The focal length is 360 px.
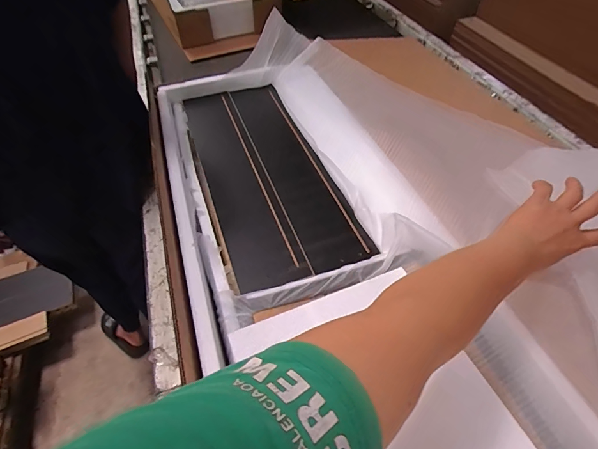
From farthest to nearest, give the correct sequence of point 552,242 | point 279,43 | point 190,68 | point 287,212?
1. point 190,68
2. point 279,43
3. point 287,212
4. point 552,242

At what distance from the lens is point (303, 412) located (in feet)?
0.56

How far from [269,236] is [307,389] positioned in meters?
0.43

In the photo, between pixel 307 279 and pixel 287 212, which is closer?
pixel 307 279

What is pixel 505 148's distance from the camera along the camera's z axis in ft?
2.18

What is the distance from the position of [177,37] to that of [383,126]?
853mm

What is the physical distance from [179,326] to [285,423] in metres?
0.30

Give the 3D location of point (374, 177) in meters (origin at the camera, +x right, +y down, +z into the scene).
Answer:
(0.135, -0.084, 0.636)

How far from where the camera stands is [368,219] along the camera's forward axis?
0.59m

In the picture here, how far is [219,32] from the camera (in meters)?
1.18

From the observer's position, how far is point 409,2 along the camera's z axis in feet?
4.98

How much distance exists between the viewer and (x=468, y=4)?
1525 millimetres

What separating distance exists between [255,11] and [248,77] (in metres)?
0.48

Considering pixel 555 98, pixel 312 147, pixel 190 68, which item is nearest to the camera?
pixel 312 147

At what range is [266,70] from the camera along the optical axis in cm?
87.5

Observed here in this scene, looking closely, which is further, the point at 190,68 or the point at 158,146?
the point at 190,68

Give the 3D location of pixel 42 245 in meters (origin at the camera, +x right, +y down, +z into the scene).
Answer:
(-0.679, 0.055, 0.946)

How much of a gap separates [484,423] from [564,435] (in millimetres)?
82

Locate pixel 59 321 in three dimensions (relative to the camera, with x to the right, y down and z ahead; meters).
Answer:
(-0.930, 0.376, 1.388)

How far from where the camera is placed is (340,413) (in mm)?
179

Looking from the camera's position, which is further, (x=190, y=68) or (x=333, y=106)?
(x=190, y=68)

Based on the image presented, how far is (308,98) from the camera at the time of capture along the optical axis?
801 millimetres

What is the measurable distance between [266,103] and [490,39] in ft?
3.60
